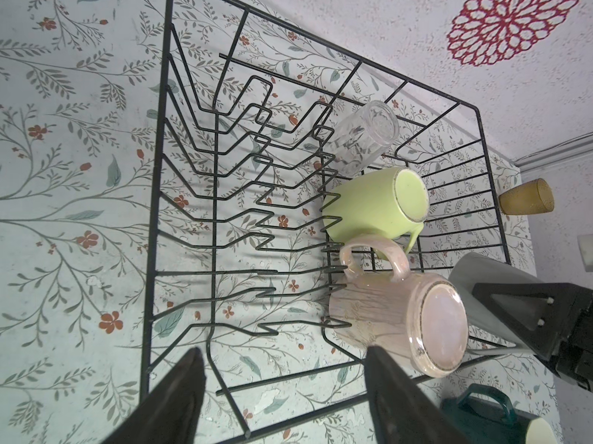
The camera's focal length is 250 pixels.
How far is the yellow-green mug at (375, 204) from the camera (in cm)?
26.9
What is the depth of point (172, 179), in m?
0.284
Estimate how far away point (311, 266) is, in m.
0.342
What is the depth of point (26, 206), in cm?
22.4
